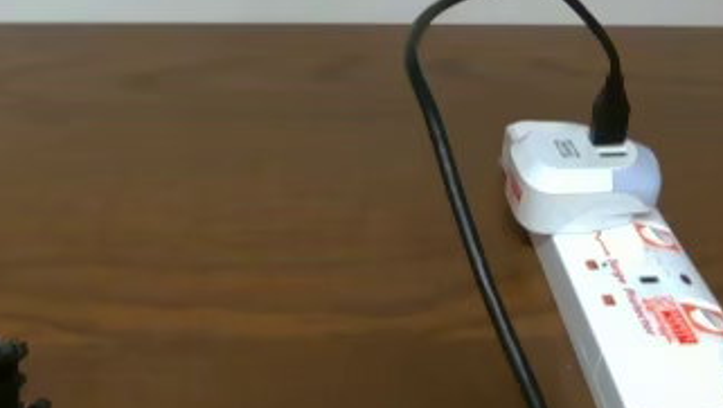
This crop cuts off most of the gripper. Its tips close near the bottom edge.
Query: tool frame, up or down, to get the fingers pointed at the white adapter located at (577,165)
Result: down
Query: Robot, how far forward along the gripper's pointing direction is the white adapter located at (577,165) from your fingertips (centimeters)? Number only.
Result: 23.3
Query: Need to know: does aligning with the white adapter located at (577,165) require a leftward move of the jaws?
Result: No
